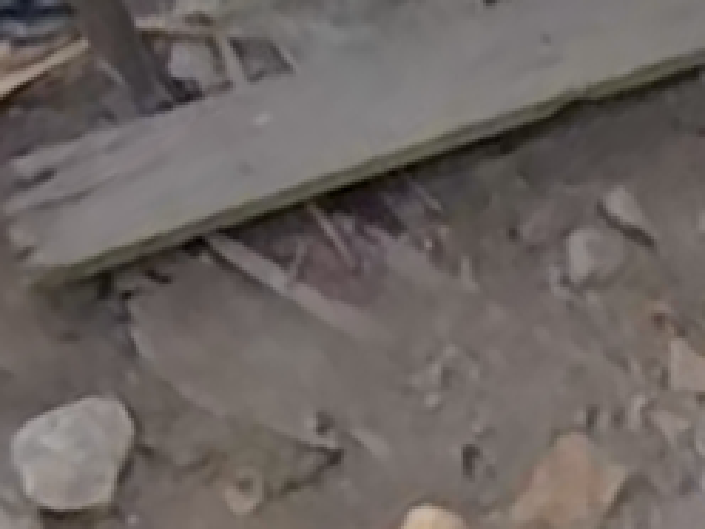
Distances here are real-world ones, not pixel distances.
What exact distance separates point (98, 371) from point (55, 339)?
0.136ft

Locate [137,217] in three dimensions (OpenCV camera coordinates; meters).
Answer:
(-0.122, -0.027, 1.133)

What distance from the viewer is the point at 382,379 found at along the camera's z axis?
105.8 centimetres

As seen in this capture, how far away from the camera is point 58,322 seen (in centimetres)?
113.7

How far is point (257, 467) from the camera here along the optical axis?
3.393 ft

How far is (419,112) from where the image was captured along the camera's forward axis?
1.142 meters

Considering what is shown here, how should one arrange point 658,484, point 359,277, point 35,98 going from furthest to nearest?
point 35,98 > point 359,277 > point 658,484

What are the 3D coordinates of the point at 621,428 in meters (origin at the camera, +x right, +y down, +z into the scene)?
(0.138, 0.084, 1.003)

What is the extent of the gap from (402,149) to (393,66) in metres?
0.054

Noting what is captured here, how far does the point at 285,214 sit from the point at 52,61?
0.201 metres

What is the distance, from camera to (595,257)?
107.4 centimetres

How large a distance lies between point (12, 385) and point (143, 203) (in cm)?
12.7

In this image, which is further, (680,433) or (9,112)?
(9,112)

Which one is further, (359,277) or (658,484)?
(359,277)

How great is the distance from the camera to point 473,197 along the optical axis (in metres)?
1.123

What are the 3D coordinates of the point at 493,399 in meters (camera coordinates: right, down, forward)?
(0.074, 0.071, 1.031)

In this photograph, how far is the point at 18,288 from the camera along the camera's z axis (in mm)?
1135

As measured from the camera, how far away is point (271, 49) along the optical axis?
1186 millimetres

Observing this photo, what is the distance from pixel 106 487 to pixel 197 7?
31.1cm

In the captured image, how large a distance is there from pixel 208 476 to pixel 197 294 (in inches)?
5.38

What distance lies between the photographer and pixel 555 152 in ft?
3.694

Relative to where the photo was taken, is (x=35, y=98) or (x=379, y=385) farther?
(x=35, y=98)

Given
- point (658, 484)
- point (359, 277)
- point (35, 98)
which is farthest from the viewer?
point (35, 98)
